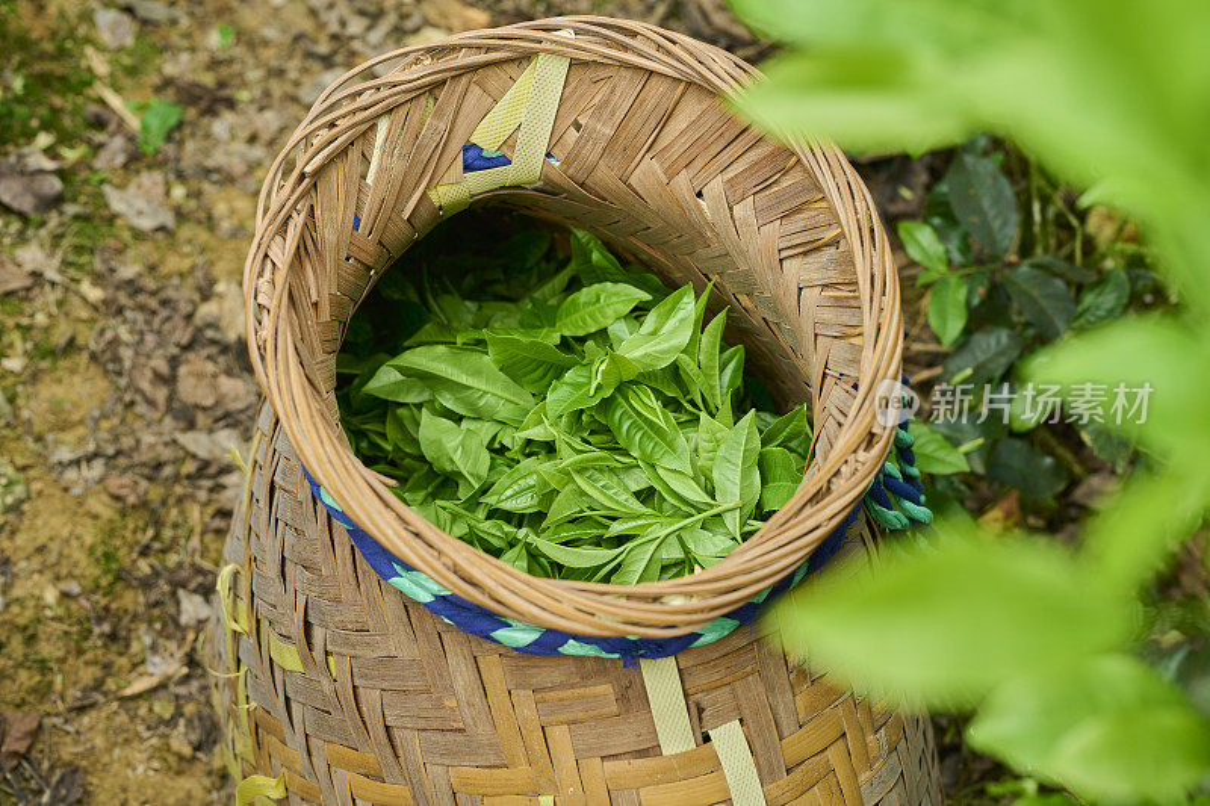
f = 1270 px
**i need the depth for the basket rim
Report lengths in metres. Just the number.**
0.435

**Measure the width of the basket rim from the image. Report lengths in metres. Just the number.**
0.242

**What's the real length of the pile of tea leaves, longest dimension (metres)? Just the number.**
0.216

